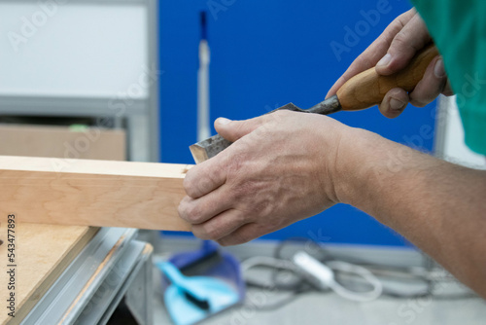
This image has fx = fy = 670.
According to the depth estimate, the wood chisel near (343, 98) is 67 centimeters from the camera.
